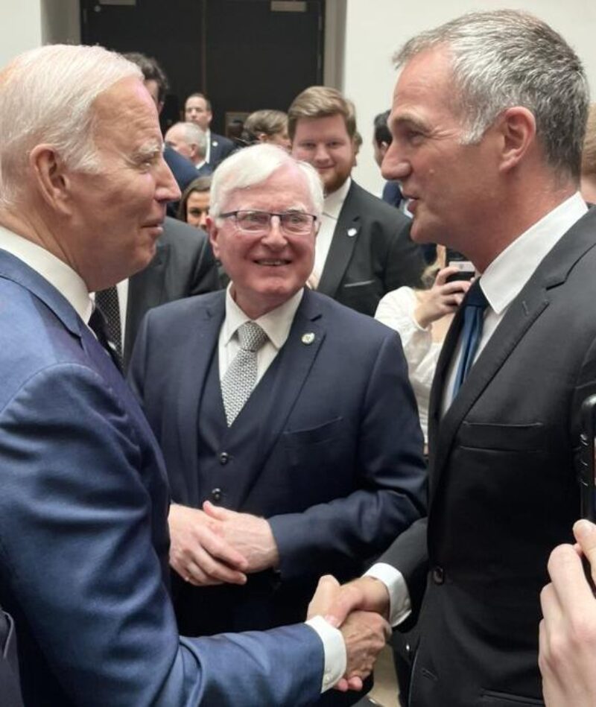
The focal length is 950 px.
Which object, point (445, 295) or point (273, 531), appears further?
point (445, 295)

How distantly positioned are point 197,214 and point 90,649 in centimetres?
326

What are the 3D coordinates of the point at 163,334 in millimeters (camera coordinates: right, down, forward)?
(-308, -44, 2168)

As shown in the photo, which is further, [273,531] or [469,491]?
[273,531]

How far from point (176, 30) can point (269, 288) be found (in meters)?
8.43

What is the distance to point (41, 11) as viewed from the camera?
24.6 ft

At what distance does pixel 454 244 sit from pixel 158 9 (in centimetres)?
892

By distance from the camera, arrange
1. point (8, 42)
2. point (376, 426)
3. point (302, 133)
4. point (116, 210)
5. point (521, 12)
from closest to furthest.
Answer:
point (116, 210), point (521, 12), point (376, 426), point (302, 133), point (8, 42)

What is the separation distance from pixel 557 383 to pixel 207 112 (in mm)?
7588

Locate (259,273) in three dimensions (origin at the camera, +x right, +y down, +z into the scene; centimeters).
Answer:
(-8, -18, 209)

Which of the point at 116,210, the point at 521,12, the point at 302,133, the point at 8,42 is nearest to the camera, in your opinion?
the point at 116,210

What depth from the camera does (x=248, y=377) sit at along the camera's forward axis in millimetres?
2062

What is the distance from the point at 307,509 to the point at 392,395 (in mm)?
300

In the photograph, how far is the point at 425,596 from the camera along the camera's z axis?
1683 millimetres

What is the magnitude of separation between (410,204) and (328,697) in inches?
39.7

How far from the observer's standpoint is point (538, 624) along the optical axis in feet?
4.75

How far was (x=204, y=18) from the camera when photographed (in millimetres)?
9734

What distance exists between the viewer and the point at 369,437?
1977 mm

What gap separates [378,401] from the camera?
1.99 meters

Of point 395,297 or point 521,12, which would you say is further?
point 395,297

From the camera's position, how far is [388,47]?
7688 millimetres

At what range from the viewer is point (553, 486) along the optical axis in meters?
1.38

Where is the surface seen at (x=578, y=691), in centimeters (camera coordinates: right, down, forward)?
(25, 30, 84)
